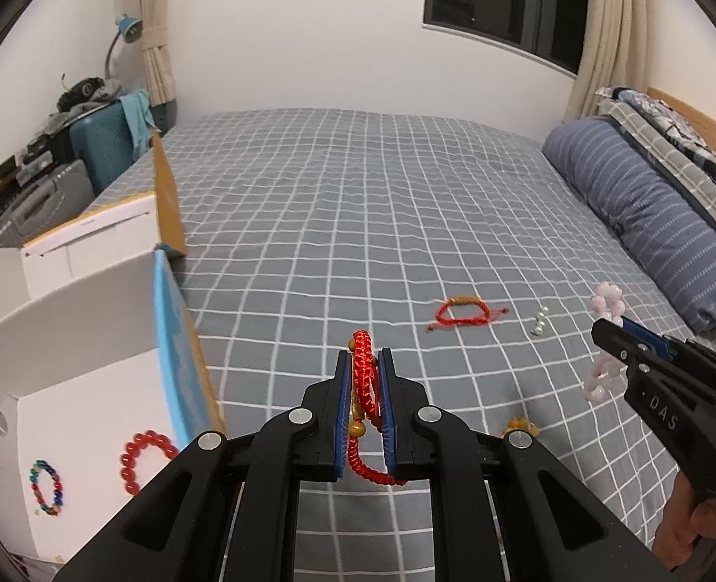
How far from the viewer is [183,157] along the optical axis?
70.7 cm

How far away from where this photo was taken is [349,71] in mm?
831

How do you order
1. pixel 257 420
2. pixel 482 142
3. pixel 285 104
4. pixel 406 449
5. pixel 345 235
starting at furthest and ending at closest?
pixel 285 104 > pixel 482 142 > pixel 345 235 > pixel 257 420 > pixel 406 449

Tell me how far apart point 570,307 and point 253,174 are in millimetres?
691

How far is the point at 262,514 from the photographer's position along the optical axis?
0.042 meters

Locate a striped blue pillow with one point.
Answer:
(651, 216)

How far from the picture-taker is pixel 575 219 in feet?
1.988

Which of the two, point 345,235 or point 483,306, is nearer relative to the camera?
point 483,306

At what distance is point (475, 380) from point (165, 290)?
0.287 m

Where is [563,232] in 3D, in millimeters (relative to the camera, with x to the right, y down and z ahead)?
(474, -135, 544)

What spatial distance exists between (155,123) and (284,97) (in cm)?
52.1

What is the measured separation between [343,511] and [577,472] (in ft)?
0.745

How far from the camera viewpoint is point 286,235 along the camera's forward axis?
0.439 meters

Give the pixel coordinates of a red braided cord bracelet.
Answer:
(364,388)

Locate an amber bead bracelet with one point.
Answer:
(520,426)

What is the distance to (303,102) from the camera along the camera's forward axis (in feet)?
2.982

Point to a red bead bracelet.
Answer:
(144,459)

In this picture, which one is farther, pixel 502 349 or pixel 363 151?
pixel 363 151

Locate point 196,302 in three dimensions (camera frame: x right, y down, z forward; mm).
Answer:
(-195, 14, 317)

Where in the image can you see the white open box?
(75, 359)

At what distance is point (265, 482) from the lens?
51 mm

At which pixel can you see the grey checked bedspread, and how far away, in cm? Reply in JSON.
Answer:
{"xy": [365, 226], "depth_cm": 47.1}

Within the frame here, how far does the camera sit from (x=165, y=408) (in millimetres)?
219
